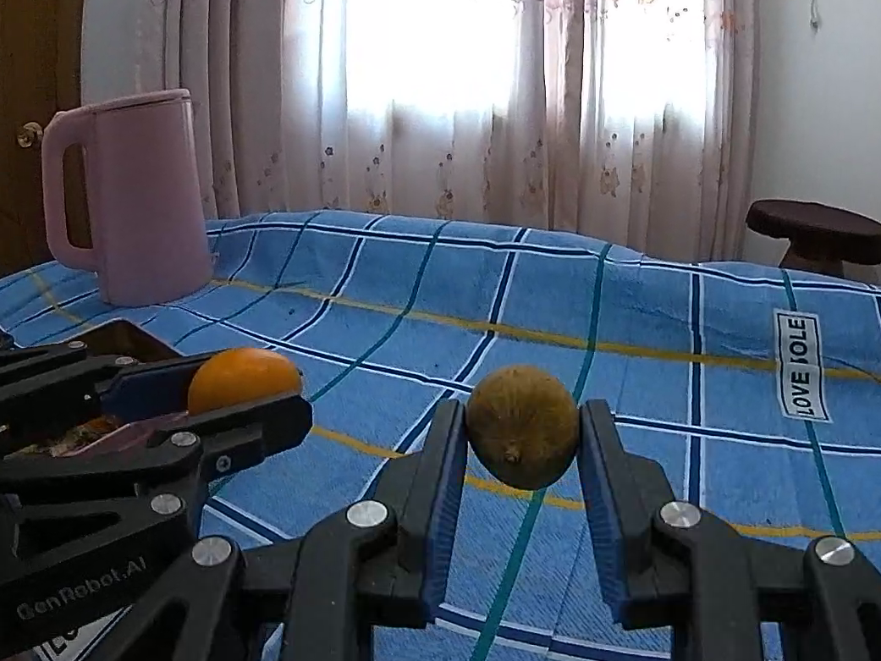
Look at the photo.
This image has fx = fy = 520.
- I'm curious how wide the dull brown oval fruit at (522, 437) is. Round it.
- Around 1 inch, I'd say.
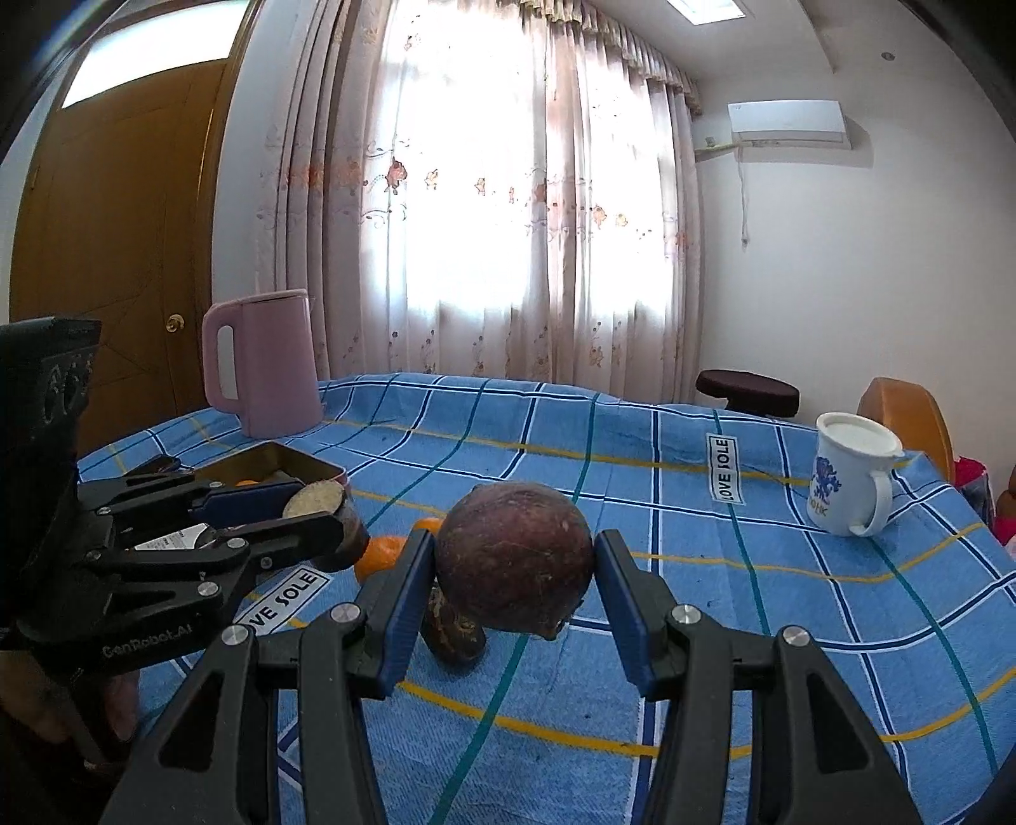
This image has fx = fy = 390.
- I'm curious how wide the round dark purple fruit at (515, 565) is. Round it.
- Around 2 inches, I'd say.
